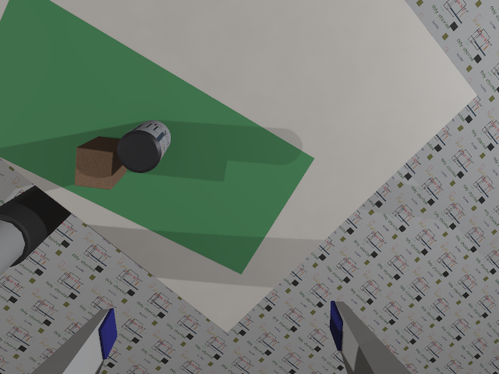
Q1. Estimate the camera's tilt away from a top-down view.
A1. 17 degrees.

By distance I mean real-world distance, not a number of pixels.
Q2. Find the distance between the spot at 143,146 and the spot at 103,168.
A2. 7.2 cm.

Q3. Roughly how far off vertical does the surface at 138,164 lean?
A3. 90 degrees.

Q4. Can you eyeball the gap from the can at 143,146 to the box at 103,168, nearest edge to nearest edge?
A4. 1.1 cm.

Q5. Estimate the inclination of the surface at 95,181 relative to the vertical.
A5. 90 degrees.

